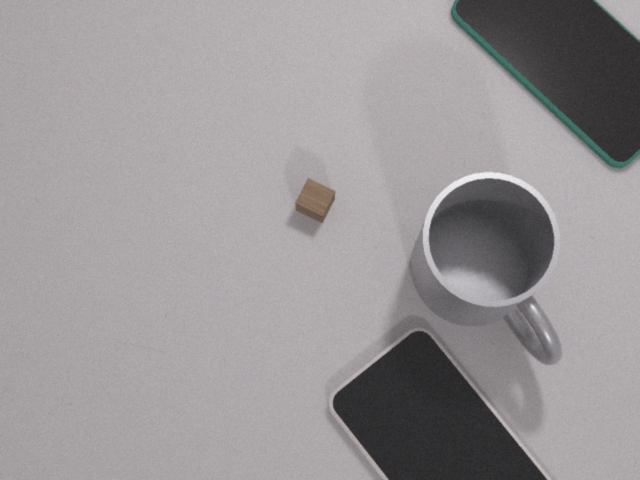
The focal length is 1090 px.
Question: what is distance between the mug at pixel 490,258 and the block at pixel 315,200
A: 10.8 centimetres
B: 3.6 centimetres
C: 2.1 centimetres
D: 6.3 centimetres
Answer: A

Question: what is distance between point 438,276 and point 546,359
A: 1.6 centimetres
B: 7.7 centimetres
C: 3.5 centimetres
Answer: B

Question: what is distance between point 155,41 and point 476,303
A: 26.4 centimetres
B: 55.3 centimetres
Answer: A

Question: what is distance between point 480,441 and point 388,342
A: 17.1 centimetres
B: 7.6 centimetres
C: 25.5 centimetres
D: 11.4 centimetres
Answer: B

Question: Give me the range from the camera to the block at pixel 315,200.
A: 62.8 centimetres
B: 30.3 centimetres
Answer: A

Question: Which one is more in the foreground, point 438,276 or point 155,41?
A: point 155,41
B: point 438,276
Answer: B

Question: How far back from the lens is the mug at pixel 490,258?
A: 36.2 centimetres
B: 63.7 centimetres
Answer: B

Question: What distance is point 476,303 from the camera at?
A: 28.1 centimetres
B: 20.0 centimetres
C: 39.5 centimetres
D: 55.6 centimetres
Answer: D

